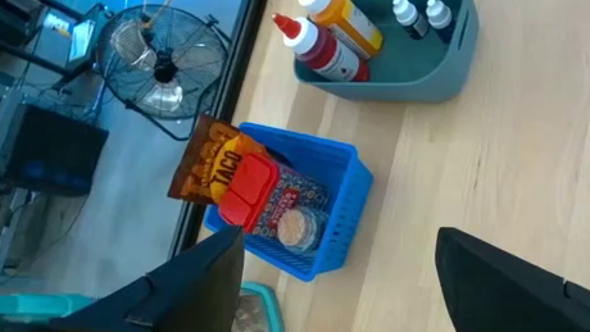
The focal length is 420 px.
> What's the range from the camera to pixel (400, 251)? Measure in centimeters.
~34.0 cm
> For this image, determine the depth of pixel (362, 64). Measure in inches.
~15.6 in
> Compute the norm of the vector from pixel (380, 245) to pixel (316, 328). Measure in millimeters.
~97 mm
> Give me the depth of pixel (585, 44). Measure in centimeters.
~29.3 cm
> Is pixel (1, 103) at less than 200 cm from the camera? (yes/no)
no
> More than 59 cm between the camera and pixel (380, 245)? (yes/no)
no
